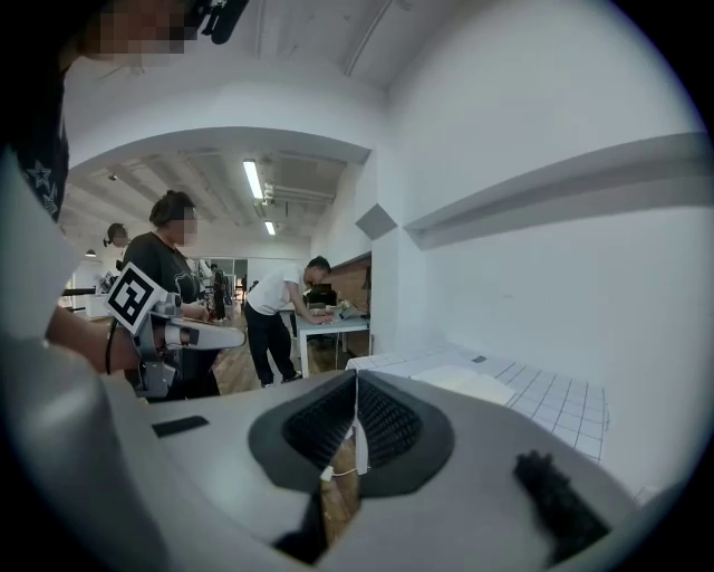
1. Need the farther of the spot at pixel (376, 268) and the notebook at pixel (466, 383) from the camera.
the spot at pixel (376, 268)
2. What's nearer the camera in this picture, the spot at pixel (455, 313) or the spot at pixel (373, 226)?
the spot at pixel (455, 313)
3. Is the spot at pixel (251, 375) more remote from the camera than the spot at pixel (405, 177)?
yes
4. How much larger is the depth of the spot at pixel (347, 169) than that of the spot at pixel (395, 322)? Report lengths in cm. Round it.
around 130cm
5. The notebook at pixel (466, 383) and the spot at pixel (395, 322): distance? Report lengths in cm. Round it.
around 65cm
